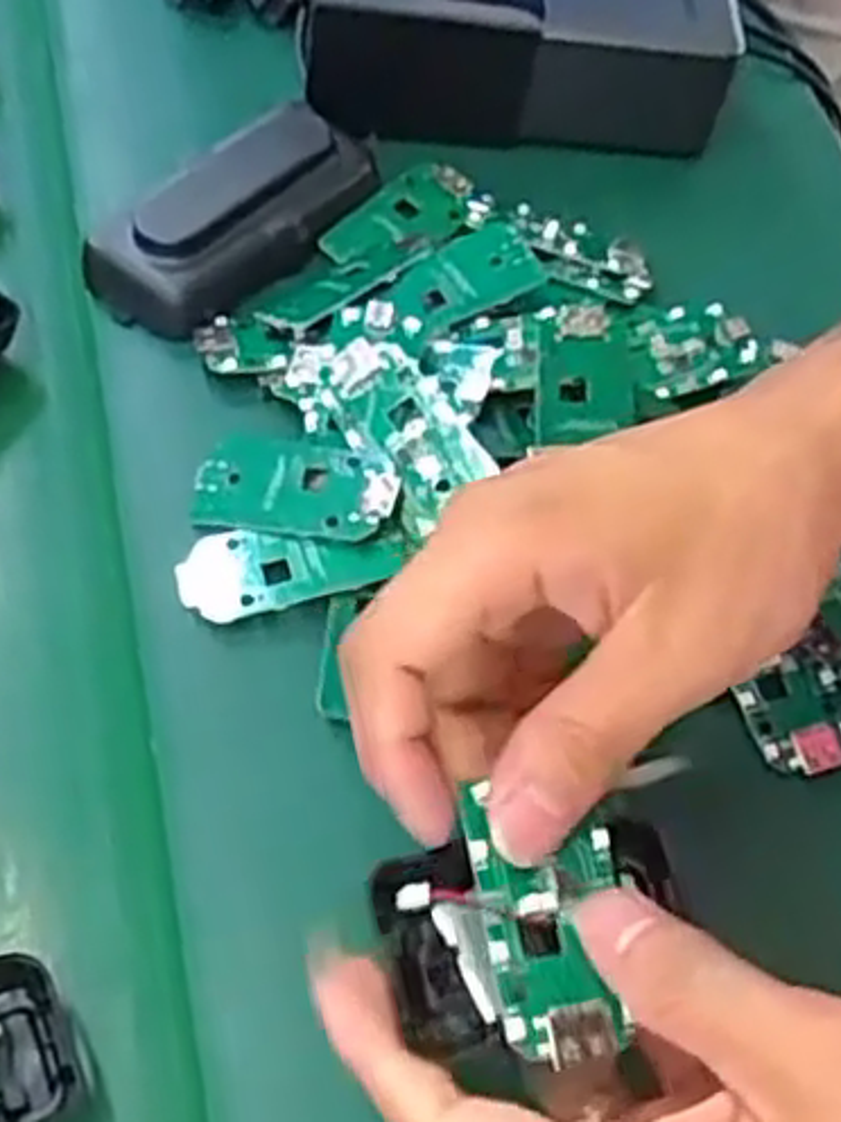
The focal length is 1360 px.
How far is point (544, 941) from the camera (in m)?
0.288
